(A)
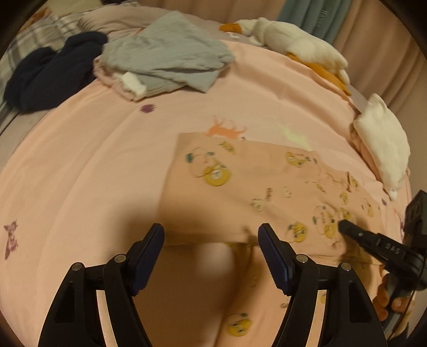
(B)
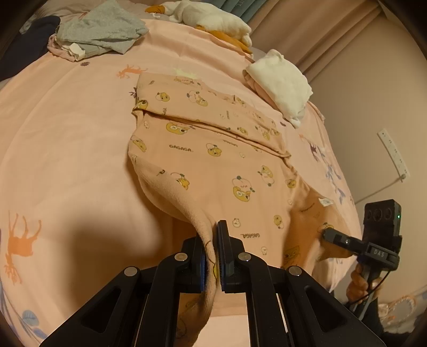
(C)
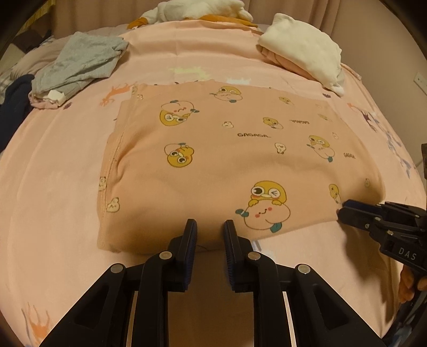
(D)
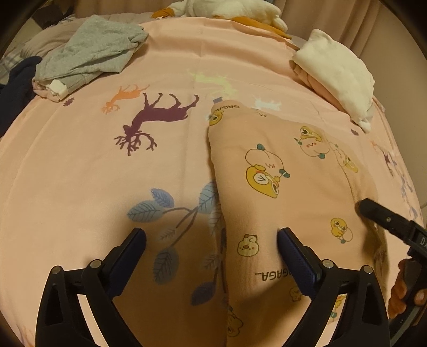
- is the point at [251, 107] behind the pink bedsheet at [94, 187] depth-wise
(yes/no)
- yes
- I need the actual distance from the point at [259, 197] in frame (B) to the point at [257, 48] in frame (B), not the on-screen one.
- 134.0 cm
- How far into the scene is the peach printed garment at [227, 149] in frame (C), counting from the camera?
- 14.3 cm
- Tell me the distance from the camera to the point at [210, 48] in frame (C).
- 33.5 cm
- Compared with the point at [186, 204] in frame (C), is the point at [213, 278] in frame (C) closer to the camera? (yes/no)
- yes
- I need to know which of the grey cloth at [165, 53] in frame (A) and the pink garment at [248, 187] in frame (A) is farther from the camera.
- the grey cloth
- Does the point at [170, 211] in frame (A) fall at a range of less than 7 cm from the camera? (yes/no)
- no
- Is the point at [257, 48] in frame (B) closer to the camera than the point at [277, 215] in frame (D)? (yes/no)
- no
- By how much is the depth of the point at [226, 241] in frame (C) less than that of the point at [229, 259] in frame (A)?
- 4.8 cm
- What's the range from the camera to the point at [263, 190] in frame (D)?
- 11.1 cm
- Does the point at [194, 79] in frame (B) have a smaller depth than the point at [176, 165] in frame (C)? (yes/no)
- no
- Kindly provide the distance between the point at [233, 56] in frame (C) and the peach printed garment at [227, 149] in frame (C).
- 38.3 cm
